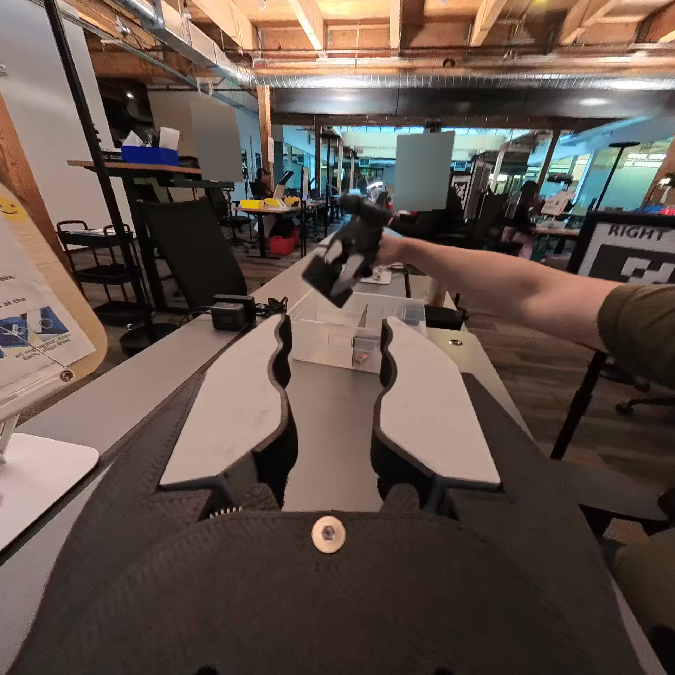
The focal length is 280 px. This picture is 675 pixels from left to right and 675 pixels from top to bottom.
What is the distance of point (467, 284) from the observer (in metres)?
0.54

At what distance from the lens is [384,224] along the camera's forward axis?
509mm

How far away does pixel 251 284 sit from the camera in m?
3.36

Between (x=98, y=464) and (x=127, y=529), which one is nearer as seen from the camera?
(x=127, y=529)

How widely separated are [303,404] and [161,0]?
17.464 ft

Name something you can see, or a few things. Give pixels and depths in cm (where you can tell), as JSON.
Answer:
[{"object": "white stand", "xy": [44, 468], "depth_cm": 34.9}, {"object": "hub", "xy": [318, 274], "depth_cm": 49.3}, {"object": "grey table", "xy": [325, 420], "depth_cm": 45.5}, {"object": "clear plastic box", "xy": [328, 339]}, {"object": "black-and-white marker sign", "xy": [635, 255], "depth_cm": 60.2}]

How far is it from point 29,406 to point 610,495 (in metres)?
0.81

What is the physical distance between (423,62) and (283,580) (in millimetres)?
6509

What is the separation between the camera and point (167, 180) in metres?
2.12

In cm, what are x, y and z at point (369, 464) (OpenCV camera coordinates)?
(4.3, 17.2, 38.4)

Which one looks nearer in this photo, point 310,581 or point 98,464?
point 310,581

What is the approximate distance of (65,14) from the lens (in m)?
3.58

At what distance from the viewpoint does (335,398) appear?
1.654 ft

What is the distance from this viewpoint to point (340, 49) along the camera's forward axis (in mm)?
4537

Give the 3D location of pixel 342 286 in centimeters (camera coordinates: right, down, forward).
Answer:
(1.0, -9.5, 52.8)

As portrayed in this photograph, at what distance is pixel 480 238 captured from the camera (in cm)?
203.0

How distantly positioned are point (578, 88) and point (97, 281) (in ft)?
22.95

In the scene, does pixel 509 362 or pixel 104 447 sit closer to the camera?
pixel 104 447
